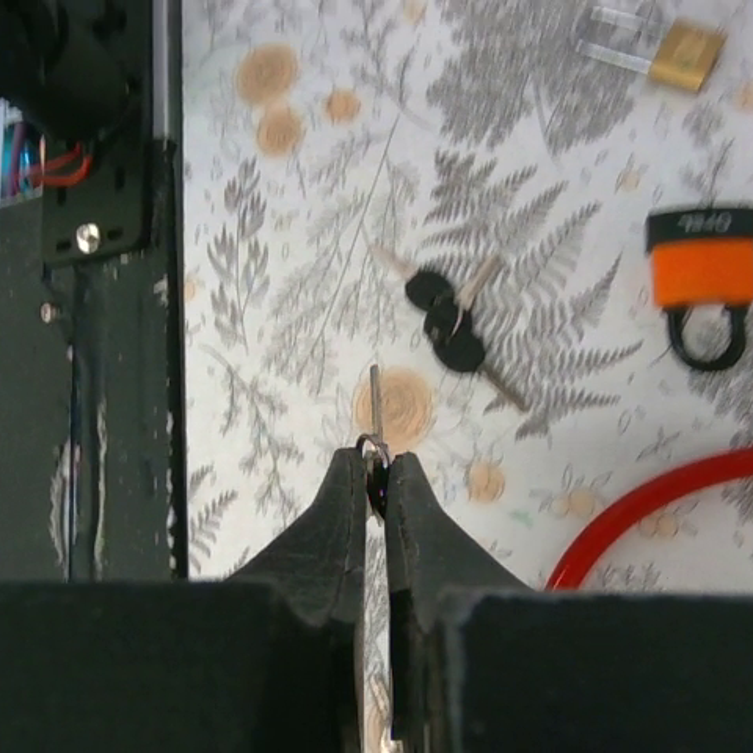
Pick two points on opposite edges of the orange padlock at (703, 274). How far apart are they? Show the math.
Actual size ≈ 7.0 cm
Opposite edges: (703, 207), (703, 371)
Apparent size = 371 - 207 = 164 px
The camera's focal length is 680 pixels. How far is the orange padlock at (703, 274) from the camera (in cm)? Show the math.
Distance from the camera = focal length * actual size / apparent size = 680 * 7.0 / 164 = 29.0 cm
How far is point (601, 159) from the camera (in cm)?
33.3
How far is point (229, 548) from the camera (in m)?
0.341
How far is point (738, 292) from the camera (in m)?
0.286
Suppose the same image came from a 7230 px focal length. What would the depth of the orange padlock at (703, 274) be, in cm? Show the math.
Distance from the camera = focal length * actual size / apparent size = 7230 * 7.0 / 164 = 308.6 cm
